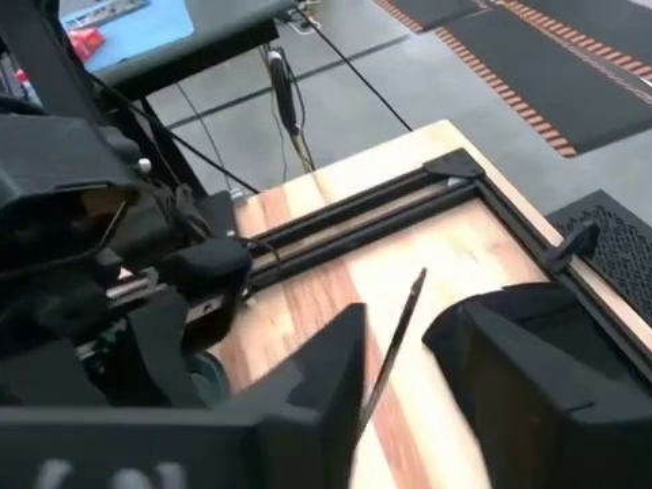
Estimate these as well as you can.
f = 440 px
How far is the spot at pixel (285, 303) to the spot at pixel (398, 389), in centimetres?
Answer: That's roughly 17.1 centimetres.
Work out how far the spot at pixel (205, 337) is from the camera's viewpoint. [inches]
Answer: Looks like 9.8 inches.
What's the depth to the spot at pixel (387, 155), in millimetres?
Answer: Looks like 641 millimetres.
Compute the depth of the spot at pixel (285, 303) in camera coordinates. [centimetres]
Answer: That's 52.1 centimetres.
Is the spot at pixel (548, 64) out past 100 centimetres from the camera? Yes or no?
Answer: yes
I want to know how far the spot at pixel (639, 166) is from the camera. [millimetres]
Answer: 1557 millimetres from the camera.
